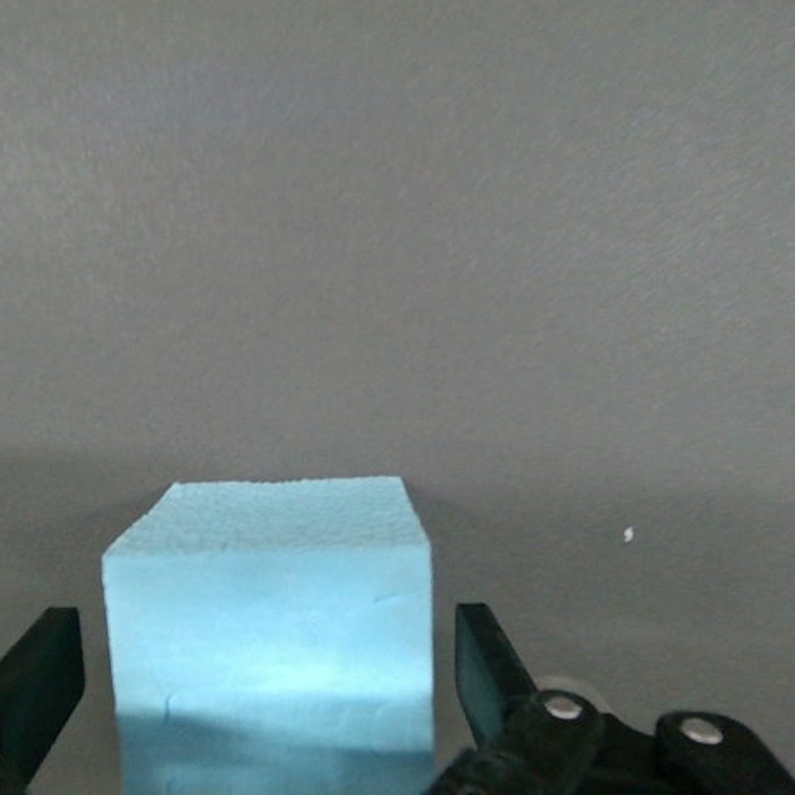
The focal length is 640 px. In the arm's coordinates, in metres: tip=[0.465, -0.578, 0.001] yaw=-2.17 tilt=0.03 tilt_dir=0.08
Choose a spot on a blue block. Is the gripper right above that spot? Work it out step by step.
Blue block: pixel (265, 621)
Where the gripper would land: (271, 647)
Offset right in the image: about 0.004 m
Offset up in the image: about 0.027 m
Image right, in the arm's axes = (cos(yaw), sin(yaw)) = (cos(-2.17), sin(-2.17)) = (-0.564, -0.826)
Image up, in the arm's axes = (-sin(yaw), cos(yaw)) = (0.826, -0.564)
Move = offset right * image right + offset up * image up = 0.004 * (-0.564, -0.826) + 0.027 * (0.826, -0.564) = (0.020, -0.019) m
Target = tip + move = (0.465, -0.578) + (0.020, -0.019) = (0.485, -0.597) m
Distance to move = sqrt(0.020^2 + (-0.019)^2) = 0.028 m
Lined up (within 0.02 m)? 0.028 >= 0.02, so no
